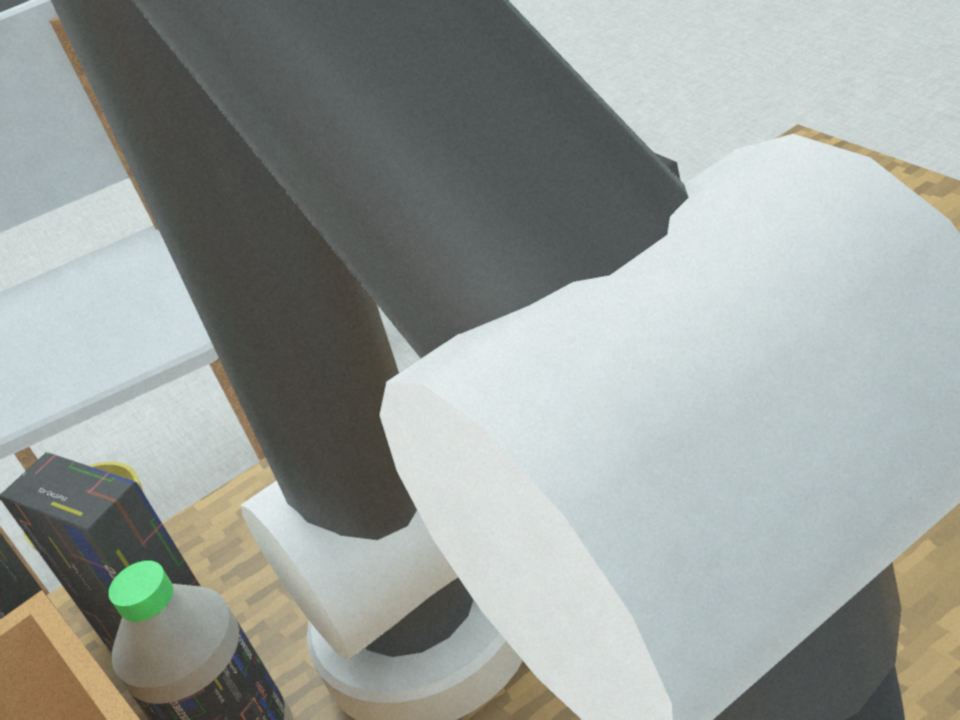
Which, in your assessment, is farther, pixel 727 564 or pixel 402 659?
pixel 402 659

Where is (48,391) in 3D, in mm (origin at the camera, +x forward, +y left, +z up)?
(1646, 587, -43)

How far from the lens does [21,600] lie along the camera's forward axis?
70.7 cm

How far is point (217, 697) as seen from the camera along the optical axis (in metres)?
0.648

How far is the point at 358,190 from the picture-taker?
288 millimetres

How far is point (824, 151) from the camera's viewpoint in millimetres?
277

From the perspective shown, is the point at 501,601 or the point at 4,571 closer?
the point at 501,601

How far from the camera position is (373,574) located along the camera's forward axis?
0.623 meters

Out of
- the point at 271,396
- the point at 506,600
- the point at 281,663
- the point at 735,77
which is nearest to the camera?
the point at 506,600

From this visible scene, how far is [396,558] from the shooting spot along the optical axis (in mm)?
628

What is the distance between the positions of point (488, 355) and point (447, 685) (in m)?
0.452

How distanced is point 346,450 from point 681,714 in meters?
0.353

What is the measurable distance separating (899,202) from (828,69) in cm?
260.6

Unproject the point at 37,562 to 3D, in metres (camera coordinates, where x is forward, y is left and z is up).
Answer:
(2.104, 0.769, -0.352)

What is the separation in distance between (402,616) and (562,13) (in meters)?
2.904

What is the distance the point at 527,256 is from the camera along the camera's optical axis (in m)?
0.267

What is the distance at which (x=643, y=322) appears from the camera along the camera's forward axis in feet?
0.807
